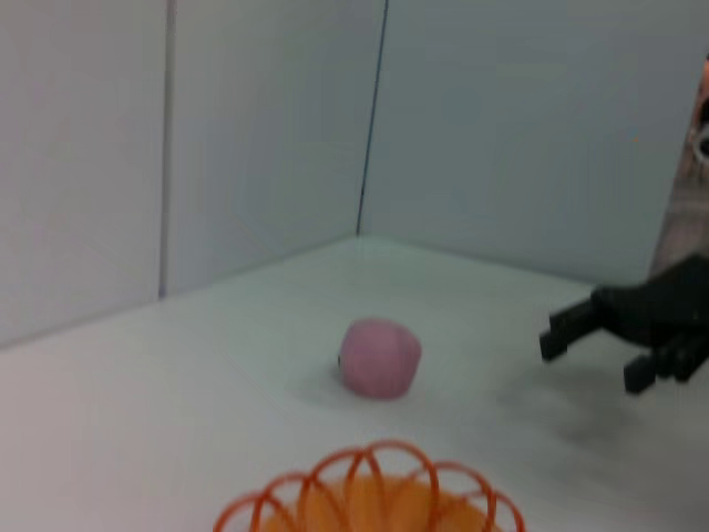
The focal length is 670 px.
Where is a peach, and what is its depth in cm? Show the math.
Position in the image: (380, 356)
Edges: (365, 396), (391, 320)
Span in pixels = √((391 − 365)² + (396 − 320)²) = 80 px
Physical span ≈ 5.4 cm
Distance from the camera = focal length × physical span ÷ span in pixels = 670 × 5.4 ÷ 80 = 45.2 cm
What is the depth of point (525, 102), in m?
0.773
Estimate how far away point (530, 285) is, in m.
0.749
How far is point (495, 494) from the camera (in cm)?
31.5
